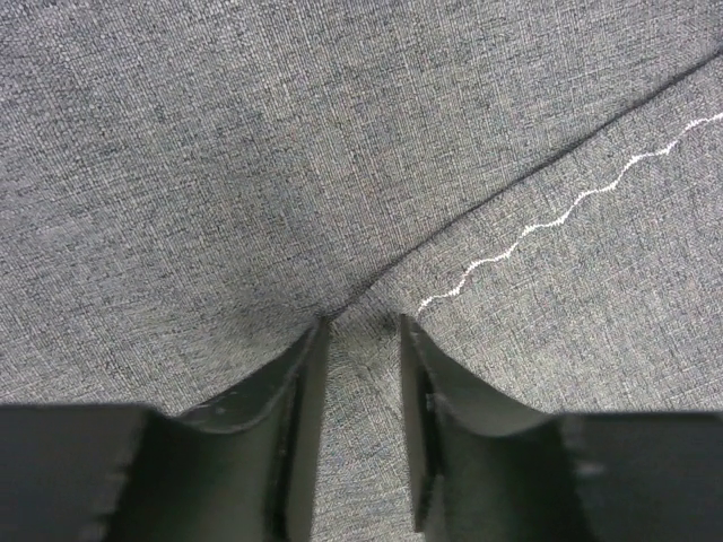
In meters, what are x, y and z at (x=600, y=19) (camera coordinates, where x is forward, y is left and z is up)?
(0.140, -0.075, 0.081)

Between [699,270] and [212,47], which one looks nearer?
[212,47]

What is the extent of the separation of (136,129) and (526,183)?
123 millimetres

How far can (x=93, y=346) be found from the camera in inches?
5.46

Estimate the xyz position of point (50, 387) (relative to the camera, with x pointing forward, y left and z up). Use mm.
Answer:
(140, 102, -37)

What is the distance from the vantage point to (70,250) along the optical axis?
13.1cm

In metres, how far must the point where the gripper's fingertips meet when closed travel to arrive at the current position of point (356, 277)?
0.017

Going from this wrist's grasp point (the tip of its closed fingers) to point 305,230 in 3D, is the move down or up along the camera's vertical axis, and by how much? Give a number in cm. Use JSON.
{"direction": "up", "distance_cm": 3.2}

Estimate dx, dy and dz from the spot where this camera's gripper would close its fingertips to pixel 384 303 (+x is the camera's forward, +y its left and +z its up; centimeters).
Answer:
(0.3, -0.7, 0.8)

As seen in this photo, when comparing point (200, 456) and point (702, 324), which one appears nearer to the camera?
point (200, 456)

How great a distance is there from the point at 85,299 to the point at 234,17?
9.5 cm

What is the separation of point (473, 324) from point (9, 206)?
0.150 meters

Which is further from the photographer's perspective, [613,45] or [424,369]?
[613,45]

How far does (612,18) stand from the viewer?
14.1 cm

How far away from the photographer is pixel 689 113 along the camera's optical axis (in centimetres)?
15.4

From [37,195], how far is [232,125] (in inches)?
2.32

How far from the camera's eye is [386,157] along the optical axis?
0.140 m

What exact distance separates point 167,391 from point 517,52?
15.8cm

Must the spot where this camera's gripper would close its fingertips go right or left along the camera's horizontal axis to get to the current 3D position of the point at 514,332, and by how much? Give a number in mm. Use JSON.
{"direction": "right", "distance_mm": 56}

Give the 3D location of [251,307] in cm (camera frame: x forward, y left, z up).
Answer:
(14.5, 3.8, -1.1)

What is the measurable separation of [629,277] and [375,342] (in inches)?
3.95

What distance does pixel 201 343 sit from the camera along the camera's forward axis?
0.145 m

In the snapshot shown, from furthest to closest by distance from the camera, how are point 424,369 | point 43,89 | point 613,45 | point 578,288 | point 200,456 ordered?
1. point 578,288
2. point 613,45
3. point 43,89
4. point 424,369
5. point 200,456

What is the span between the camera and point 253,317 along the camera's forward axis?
14.6 cm

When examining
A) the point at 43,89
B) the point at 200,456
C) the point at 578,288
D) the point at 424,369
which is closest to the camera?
the point at 200,456

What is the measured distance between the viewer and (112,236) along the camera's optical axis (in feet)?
0.432

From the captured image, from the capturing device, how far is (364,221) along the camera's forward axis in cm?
14.4
